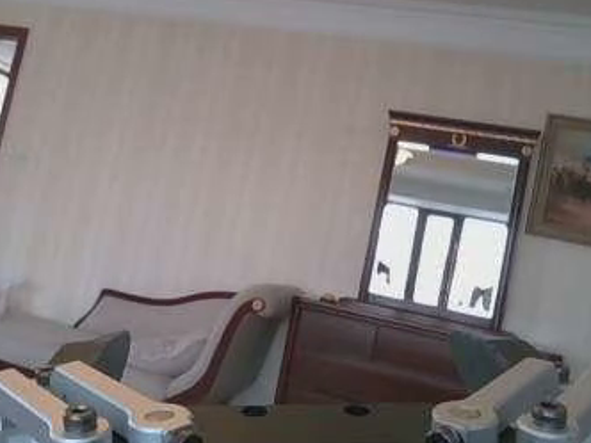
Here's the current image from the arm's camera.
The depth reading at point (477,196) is 3.61 m.
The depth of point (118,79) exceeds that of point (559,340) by 0.61 m.
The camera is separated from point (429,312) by 3.61 m.
